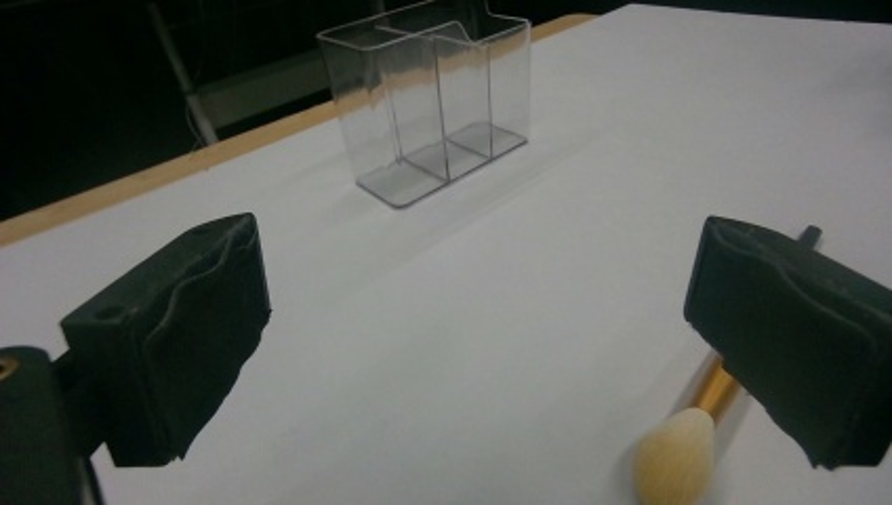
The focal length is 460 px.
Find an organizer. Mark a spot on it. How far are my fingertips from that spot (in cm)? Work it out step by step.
Where the fingertips would meet: pixel (466, 232), depth ≈ 10.8 cm
Organizer: pixel (428, 62), depth ≈ 26.0 cm
Ahead = object depth − fingertip depth = 26.0 − 10.8 = 15.2 cm
Right of the fingertips ≈ -1.5 cm
Down from the fingertips ≈ -10.4 cm
Distance = √(ahead² + right² + down²) = √(15.2² + (-1.5)² + (-10.4)²) = 18.5 cm
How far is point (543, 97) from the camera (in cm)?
42.7
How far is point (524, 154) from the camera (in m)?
0.34
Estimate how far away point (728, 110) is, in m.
0.37
